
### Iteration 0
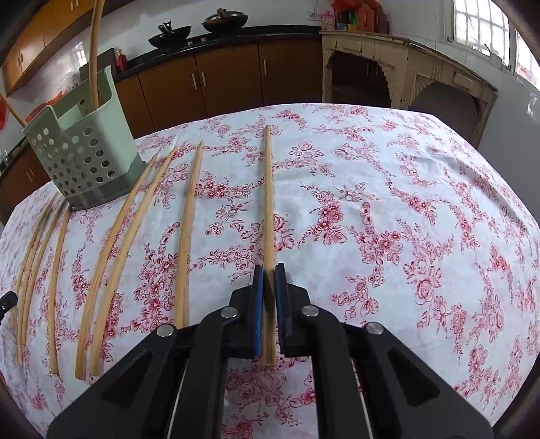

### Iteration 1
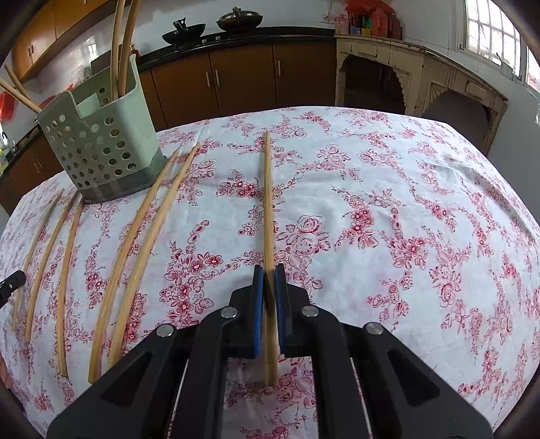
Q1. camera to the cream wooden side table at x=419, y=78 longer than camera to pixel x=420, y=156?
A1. yep

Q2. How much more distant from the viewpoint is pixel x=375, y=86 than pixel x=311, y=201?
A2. around 91.4 cm

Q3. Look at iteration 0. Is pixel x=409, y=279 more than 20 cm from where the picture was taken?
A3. nope

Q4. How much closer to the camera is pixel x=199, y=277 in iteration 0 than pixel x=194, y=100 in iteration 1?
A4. 94.7 cm

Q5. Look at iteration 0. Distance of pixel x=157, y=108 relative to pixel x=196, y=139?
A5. around 115.9 cm

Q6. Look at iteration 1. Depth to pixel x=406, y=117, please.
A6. around 30.6 cm

